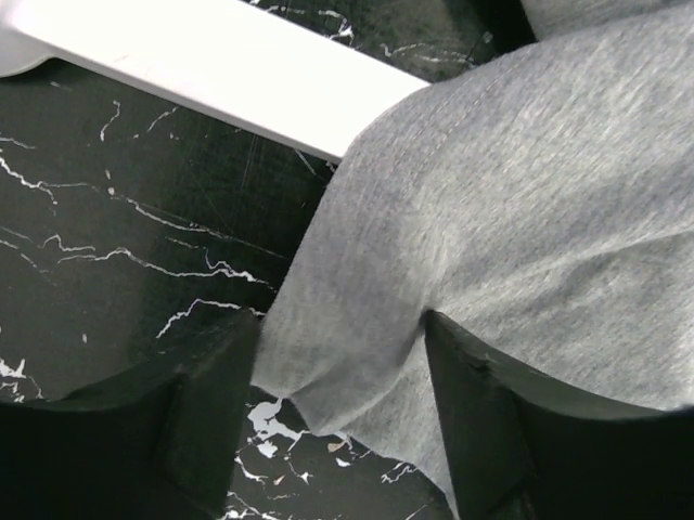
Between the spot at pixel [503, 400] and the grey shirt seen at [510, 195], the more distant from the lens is the grey shirt seen at [510, 195].
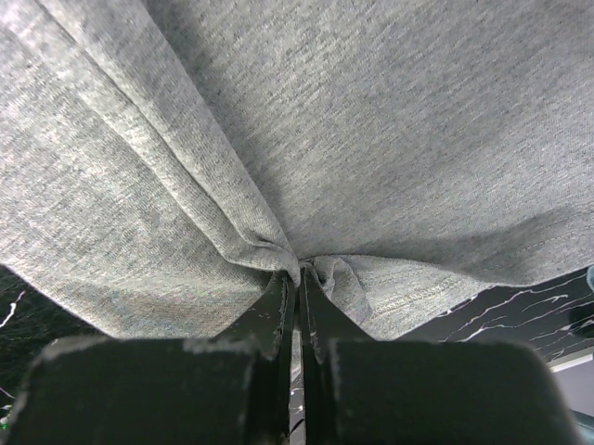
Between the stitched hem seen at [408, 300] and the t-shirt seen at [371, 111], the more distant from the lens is the stitched hem.
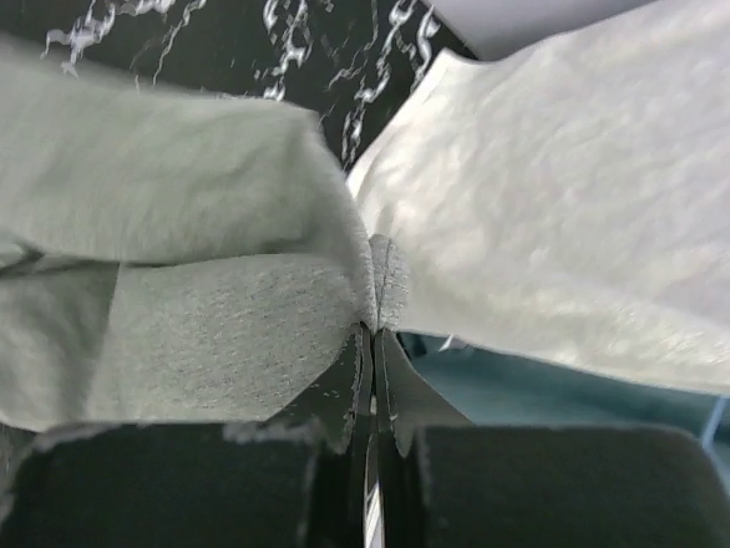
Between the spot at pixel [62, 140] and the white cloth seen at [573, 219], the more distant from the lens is the white cloth seen at [573, 219].
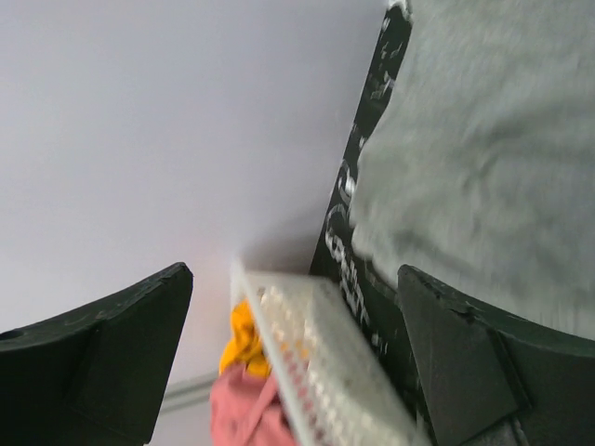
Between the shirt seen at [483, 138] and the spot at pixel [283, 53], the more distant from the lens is the spot at pixel [283, 53].
